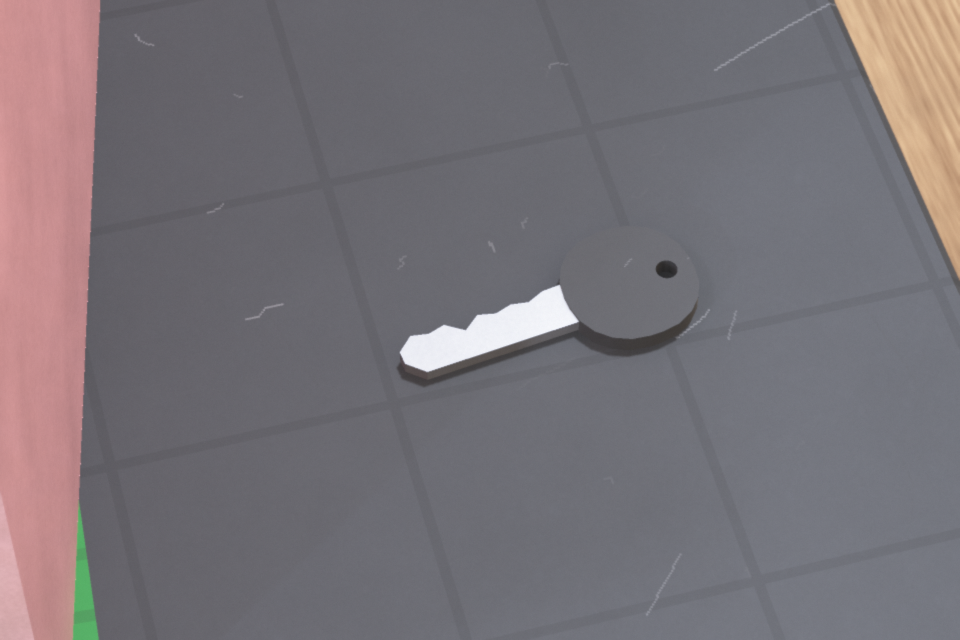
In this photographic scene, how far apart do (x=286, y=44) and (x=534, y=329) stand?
83 mm

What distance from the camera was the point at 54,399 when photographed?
489 mm

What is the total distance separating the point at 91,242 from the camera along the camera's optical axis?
0.554 metres

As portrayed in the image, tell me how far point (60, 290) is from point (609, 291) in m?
0.102

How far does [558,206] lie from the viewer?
1.835 ft

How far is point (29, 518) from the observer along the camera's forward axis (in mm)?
451

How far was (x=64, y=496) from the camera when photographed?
1.639 ft

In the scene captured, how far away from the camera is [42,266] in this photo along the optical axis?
18.78 inches

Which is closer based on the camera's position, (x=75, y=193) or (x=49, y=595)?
(x=49, y=595)

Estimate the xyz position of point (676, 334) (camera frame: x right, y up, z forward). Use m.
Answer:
(0.035, -0.003, 0.542)

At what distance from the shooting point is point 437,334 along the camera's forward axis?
0.539 metres

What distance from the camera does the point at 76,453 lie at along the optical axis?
1.707 feet

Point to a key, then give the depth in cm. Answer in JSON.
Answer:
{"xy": [585, 301], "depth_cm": 54.3}

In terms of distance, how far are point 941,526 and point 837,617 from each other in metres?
0.026

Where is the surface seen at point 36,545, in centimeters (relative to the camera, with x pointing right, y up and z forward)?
(-6.7, -3.4, 45.9)

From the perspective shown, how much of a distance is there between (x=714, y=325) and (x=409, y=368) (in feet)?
0.183

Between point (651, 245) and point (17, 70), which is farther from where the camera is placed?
point (651, 245)

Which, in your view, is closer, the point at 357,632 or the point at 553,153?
the point at 357,632
